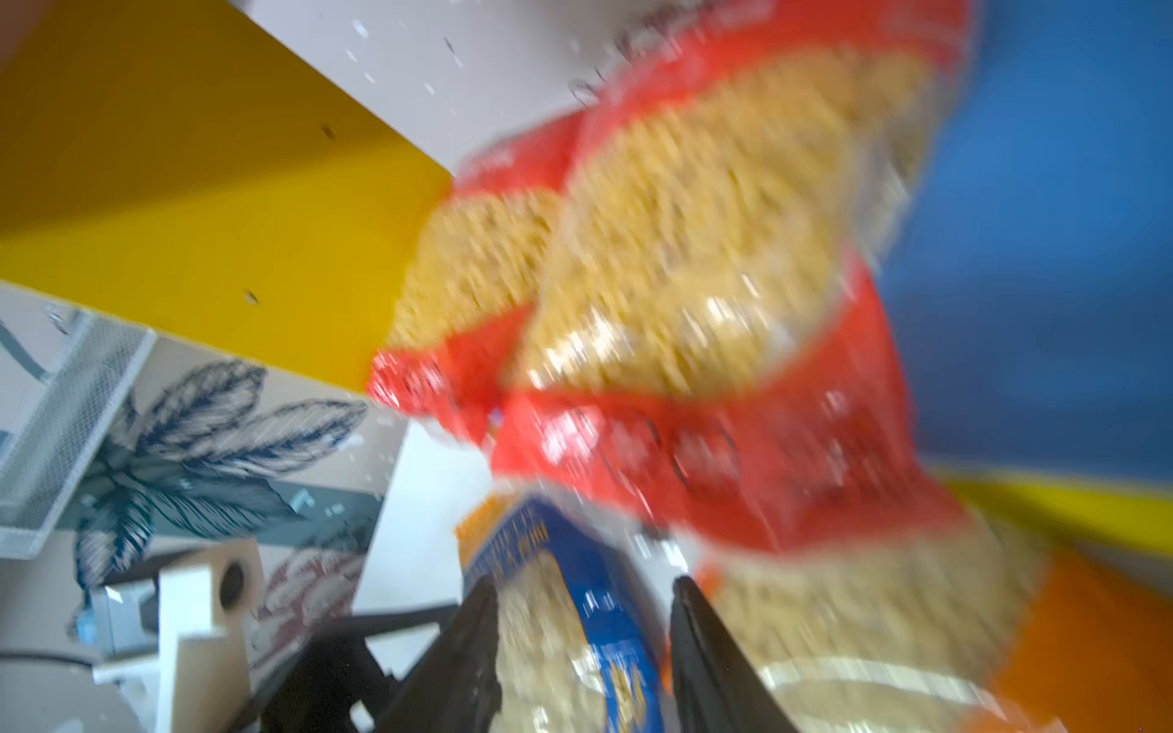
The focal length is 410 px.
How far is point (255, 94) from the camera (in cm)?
27.4
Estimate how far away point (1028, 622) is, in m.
0.156
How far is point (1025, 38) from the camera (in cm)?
13.3
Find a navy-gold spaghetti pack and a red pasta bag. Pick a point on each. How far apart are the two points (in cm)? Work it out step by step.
Navy-gold spaghetti pack: pixel (576, 660), depth ≈ 28.5 cm
Red pasta bag: pixel (470, 286), depth ≈ 24.9 cm
Gap across the image ≈ 24.5 cm
Depth gap = 28.5 - 24.9 = 3.6 cm
Straight-line distance = √(gap across the image² + depth gap²) = √(24.5² + 3.6²) = 24.8 cm
